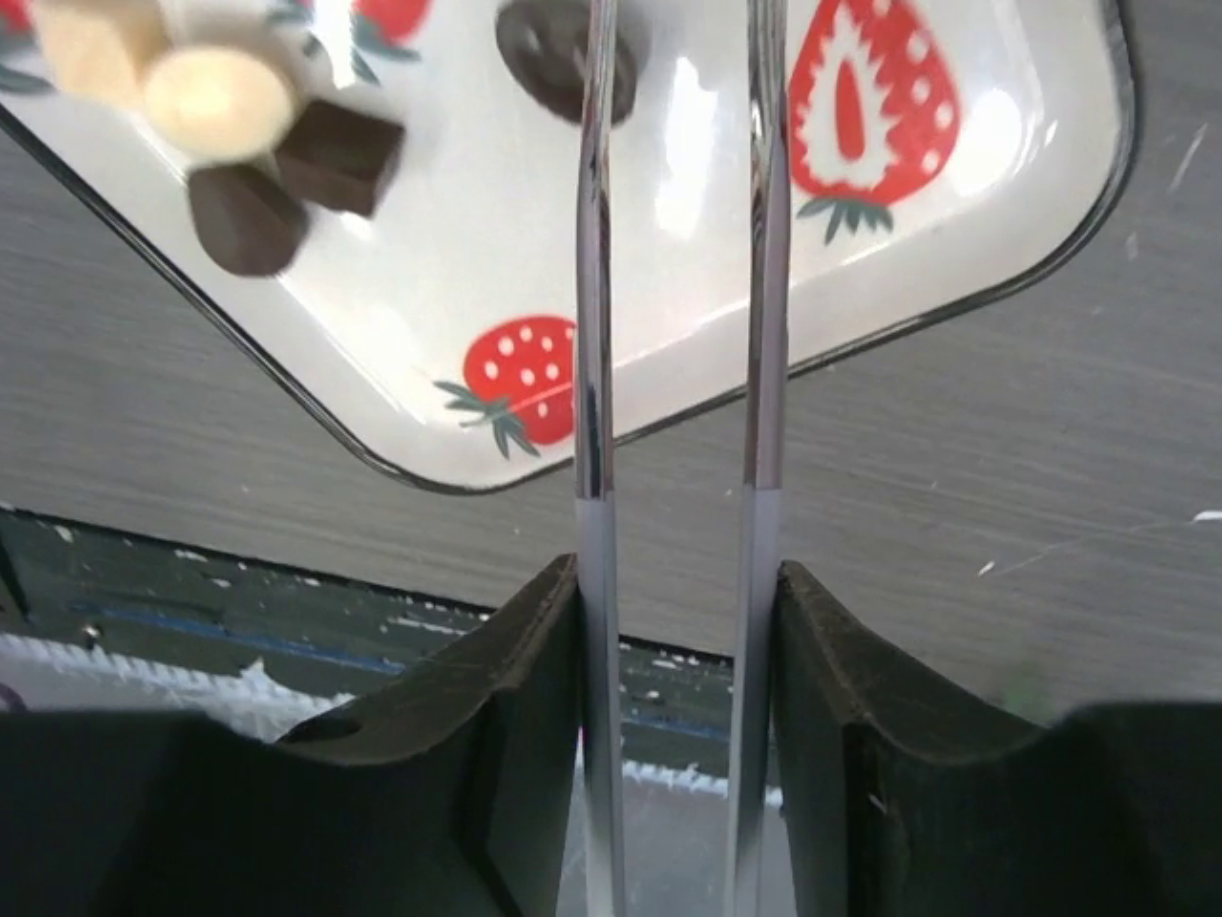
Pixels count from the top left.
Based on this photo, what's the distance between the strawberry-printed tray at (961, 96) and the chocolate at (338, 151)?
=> 6.4 in
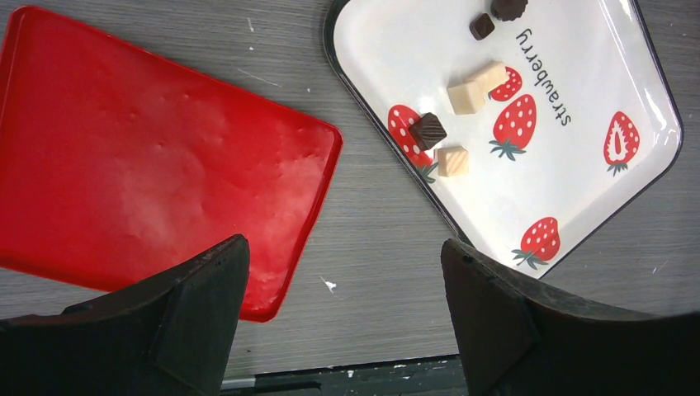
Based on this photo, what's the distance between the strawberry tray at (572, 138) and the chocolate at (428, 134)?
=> 6.7 in
